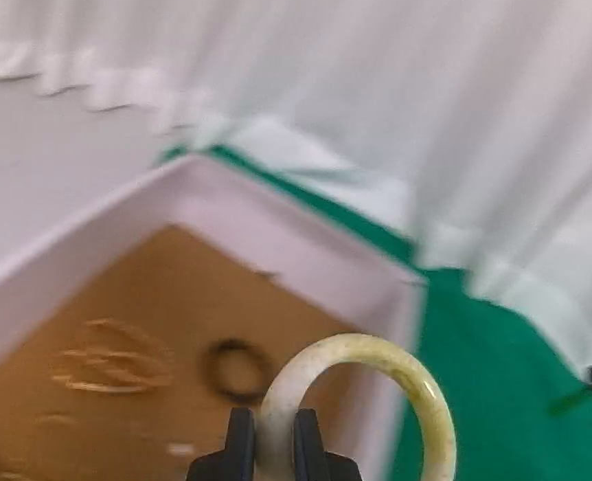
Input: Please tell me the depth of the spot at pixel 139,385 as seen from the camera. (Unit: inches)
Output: 13.0 in.
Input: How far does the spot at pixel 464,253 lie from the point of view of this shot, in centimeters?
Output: 74.9 cm.
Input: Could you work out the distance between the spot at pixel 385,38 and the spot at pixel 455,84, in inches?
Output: 5.2 in.
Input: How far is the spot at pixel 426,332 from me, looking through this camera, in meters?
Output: 0.579 m.
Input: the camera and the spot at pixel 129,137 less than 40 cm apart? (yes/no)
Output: No.
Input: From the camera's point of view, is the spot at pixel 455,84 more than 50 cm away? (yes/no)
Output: Yes.
